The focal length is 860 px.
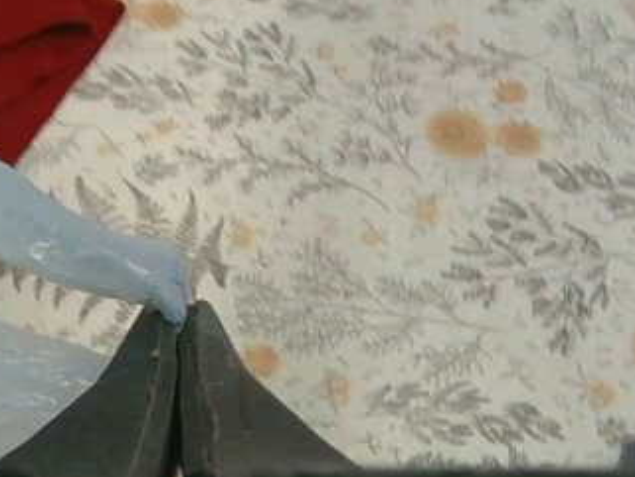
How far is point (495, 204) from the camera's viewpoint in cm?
55.6

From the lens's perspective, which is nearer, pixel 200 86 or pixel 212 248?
pixel 212 248

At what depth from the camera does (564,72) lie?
62.0 centimetres

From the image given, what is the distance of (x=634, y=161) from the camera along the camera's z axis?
0.587 metres

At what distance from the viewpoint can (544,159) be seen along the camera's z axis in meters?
0.579

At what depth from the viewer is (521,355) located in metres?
0.507

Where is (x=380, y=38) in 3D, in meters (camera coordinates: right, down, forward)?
(0.042, -0.142, 0.616)

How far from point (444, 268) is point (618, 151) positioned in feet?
0.503

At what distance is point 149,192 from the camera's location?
528 mm

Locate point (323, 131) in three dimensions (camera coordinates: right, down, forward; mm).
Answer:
(2, -70, 568)

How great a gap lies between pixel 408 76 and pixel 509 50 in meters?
0.078

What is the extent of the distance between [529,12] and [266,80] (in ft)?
0.669

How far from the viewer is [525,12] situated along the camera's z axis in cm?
64.4

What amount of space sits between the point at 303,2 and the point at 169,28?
10.1 centimetres

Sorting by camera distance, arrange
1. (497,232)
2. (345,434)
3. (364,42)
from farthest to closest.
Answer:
(364,42) → (497,232) → (345,434)

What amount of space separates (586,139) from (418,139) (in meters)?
0.111

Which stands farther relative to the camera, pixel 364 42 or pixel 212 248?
pixel 364 42

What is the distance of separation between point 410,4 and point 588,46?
0.417ft

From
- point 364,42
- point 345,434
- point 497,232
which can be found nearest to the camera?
point 345,434

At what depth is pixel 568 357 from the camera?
51.1 centimetres

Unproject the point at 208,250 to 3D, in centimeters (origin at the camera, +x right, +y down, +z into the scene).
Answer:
(-6.7, 0.7, 51.3)

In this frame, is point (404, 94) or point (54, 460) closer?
point (54, 460)

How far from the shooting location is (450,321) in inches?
20.15
